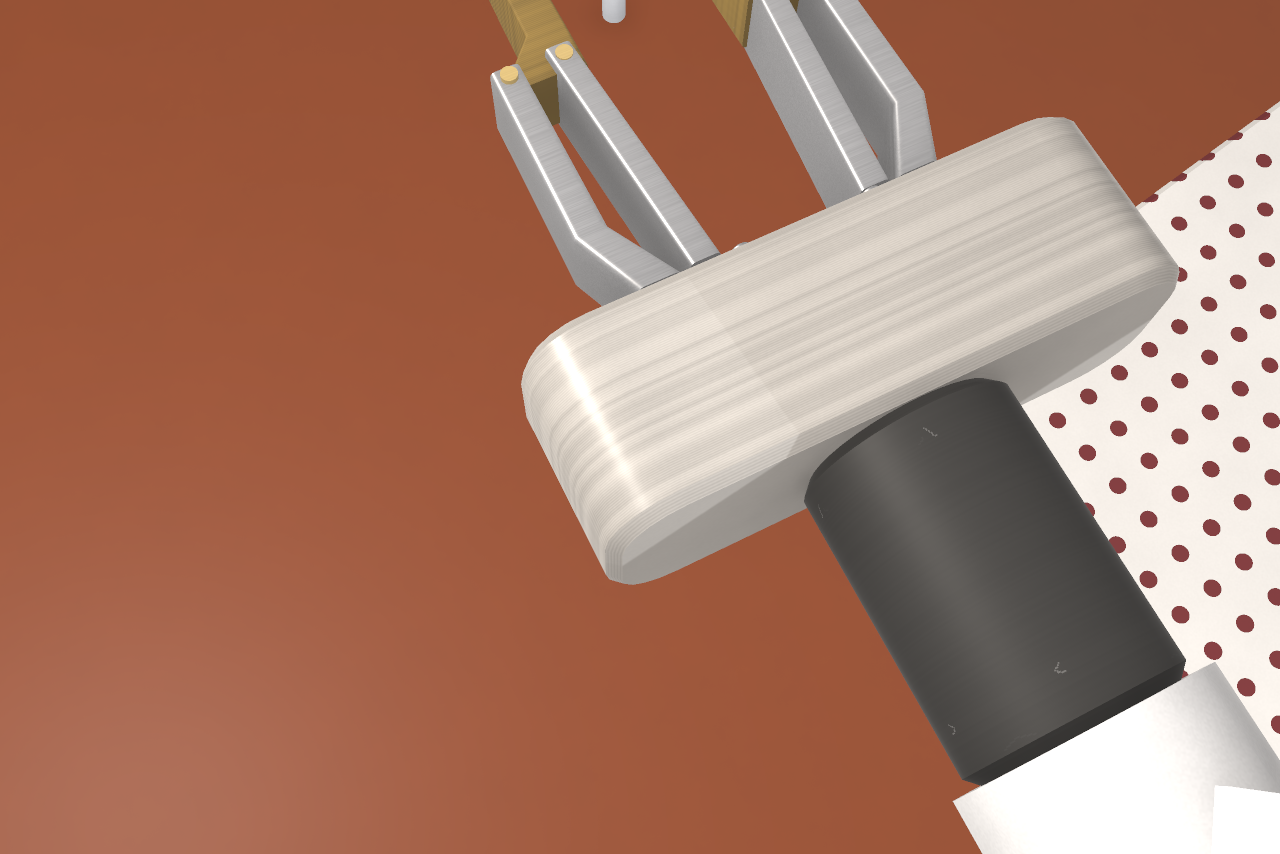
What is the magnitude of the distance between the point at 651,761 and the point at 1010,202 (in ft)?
3.57

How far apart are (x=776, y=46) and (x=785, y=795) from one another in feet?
3.53

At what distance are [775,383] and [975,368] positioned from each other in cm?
4.4

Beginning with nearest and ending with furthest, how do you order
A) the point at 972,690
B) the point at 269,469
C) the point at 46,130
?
the point at 972,690 → the point at 269,469 → the point at 46,130

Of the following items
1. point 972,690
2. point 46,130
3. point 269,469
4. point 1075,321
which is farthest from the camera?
point 46,130

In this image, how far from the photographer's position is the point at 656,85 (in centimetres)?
160.0

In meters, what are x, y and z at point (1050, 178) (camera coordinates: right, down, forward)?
(0.093, -0.057, 0.308)

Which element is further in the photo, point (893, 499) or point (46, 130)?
point (46, 130)

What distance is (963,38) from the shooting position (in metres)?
1.63

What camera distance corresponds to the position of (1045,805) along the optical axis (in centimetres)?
26.1

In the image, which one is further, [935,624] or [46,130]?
[46,130]

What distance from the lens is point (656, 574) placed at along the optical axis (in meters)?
0.32

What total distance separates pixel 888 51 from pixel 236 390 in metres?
1.23

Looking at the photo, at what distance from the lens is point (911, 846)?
1296 mm

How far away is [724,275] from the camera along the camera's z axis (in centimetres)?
29.7

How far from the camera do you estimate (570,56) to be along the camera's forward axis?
1.097ft

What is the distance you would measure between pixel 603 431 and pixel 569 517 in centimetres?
113.0

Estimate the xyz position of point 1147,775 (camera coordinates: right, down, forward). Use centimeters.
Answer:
(9.6, 6.6, 25.5)

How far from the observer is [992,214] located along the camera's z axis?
0.997 feet

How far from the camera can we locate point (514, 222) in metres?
1.53

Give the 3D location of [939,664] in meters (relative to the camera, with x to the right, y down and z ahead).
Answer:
(0.062, 0.049, 0.280)

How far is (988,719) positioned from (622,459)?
0.299ft
